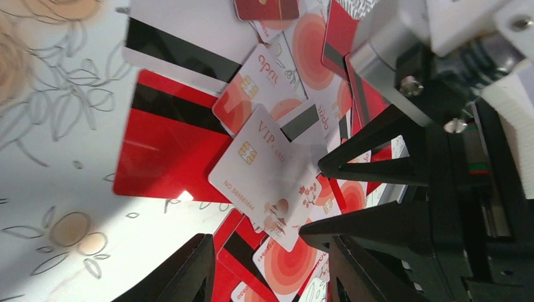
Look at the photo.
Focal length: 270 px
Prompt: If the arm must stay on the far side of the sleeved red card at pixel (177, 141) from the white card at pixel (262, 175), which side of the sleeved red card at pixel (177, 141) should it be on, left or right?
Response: Left

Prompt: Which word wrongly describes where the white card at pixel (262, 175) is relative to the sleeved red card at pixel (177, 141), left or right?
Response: Left

